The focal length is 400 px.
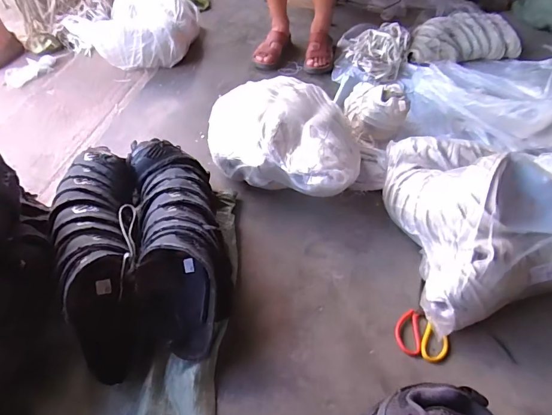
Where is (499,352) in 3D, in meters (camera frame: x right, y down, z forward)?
(0.470, 0.305, 0.838)

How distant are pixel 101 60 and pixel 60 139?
49.8 cm

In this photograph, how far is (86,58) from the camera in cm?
161.8

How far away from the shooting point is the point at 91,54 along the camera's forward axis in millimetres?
1621

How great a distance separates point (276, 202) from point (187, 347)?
451 mm

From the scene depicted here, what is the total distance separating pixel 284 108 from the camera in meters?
1.044

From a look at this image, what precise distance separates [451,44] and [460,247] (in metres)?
1.022

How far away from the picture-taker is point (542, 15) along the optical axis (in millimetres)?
1695

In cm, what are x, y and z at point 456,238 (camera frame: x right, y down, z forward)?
(37.4, 6.5, 82.3)

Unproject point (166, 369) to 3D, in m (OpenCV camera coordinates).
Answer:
(-0.216, 0.319, 0.783)

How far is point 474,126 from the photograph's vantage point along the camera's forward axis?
1224 millimetres

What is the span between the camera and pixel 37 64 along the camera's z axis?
63.33 inches

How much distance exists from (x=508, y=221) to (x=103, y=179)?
2.910 feet

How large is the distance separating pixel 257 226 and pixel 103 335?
0.434 metres

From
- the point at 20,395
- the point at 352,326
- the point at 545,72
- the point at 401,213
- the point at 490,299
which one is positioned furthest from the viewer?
the point at 545,72

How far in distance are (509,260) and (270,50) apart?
44.56 inches

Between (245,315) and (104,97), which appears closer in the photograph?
(245,315)

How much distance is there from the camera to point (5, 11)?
206.2 cm

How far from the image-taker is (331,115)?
1053 mm

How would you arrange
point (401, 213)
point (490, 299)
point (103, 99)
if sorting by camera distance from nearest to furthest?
1. point (490, 299)
2. point (401, 213)
3. point (103, 99)

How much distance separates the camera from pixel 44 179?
46.44 inches

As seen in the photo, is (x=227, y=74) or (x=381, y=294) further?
(x=227, y=74)

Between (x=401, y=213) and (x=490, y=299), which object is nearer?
(x=490, y=299)
